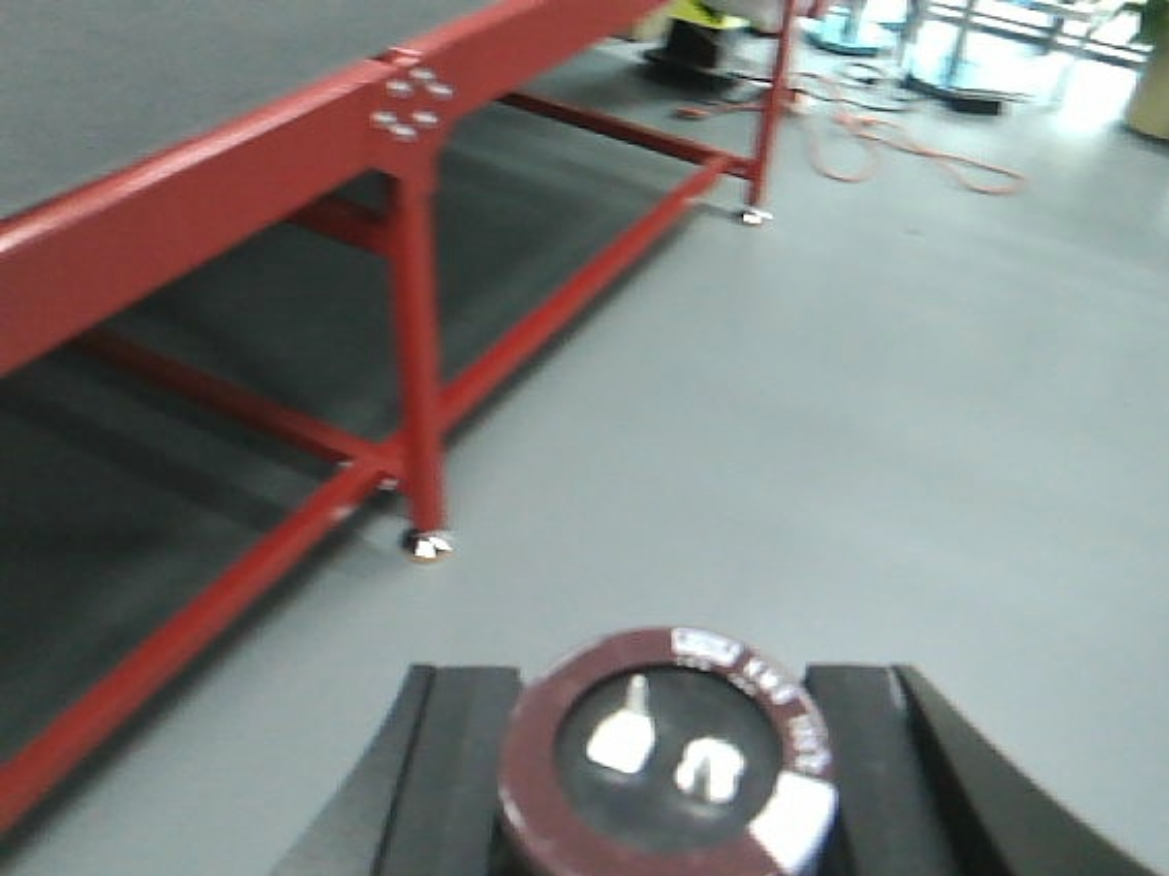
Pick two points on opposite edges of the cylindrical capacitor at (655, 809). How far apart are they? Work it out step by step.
Actual span ≈ 3.3 cm
Opposite edges: (502, 809), (833, 809)
Span in pixels = 833 - 502 = 331 px
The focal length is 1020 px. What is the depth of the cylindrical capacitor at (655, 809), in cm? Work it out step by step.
Depth = focal length × actual span / span in pixels = 1020 × 3.3 / 331 = 10.2 cm
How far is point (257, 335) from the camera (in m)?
1.976
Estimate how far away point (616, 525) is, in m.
1.687
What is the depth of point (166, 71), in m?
0.979
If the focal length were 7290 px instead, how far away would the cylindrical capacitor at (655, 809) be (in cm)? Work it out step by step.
Depth = focal length × actual span / span in pixels = 7290 × 3.3 / 331 = 72.7 cm
